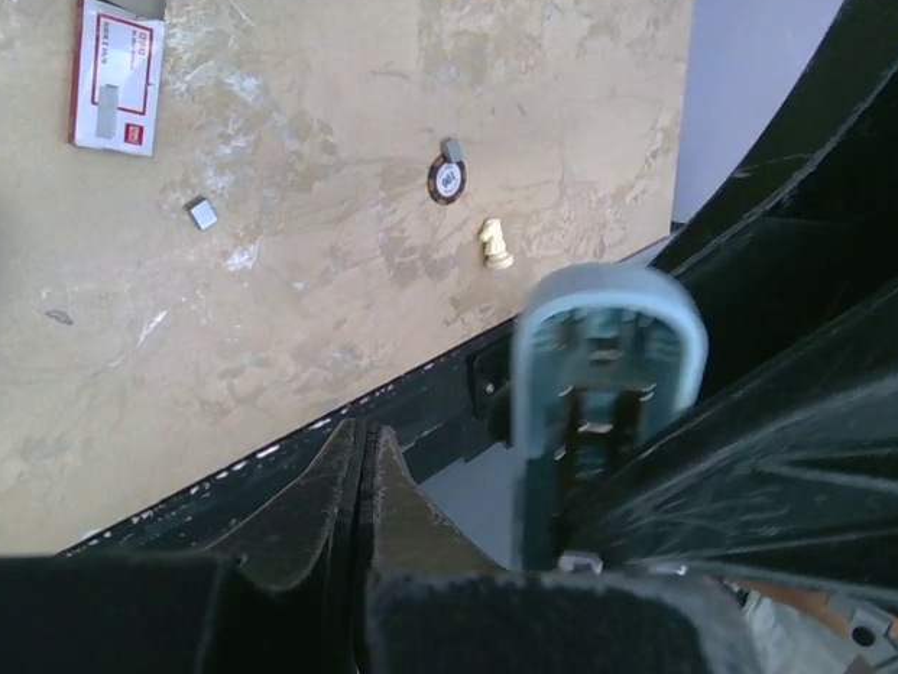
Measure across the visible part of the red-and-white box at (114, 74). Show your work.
Physical span ~ 4.0 cm
Opposite edges: (75, 72), (160, 78)
Span in the image = sqrt((160 - 75)**2 + (78 - 72)**2) = 85 px
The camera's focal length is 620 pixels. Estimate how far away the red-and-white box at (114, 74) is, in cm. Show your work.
Distance = focal length * physical span / span in the image = 620 * 4.0 / 85 = 29.2 cm
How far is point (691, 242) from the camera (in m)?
0.123
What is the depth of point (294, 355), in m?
0.443
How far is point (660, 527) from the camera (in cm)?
10.5
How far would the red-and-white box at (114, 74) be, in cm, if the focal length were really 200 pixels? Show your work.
Distance = focal length * physical span / span in the image = 200 * 4.0 / 85 = 9.4 cm
